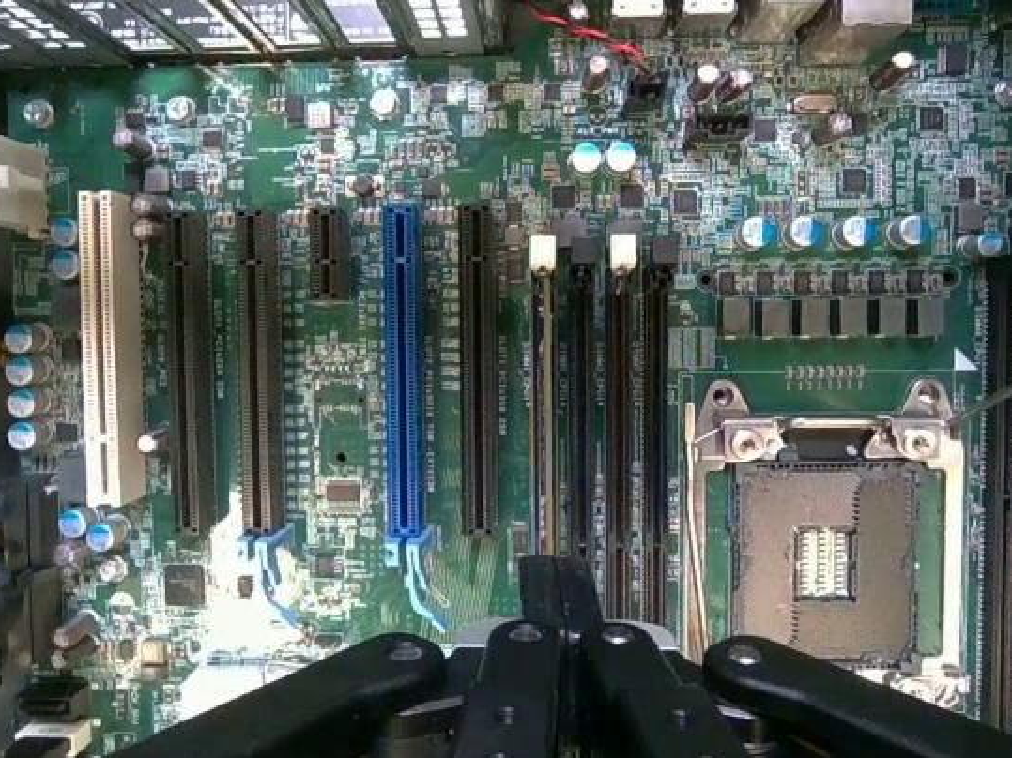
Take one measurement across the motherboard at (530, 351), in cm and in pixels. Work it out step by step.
Real span ≈ 27.1 cm
Endpoints: (11, 375), (986, 331)
Span in the image = √((986 − 11)² + (375 − 331)²) = 976 px
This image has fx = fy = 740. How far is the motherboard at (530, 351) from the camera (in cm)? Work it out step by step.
Depth = focal length × real span / span in the image = 740 × 27.1 / 976 = 20.5 cm
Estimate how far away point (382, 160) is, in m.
0.207
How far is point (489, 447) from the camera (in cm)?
20.5
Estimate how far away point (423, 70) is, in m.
0.206
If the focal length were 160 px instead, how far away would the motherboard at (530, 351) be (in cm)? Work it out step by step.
Depth = focal length × real span / span in the image = 160 × 27.1 / 976 = 4.4 cm
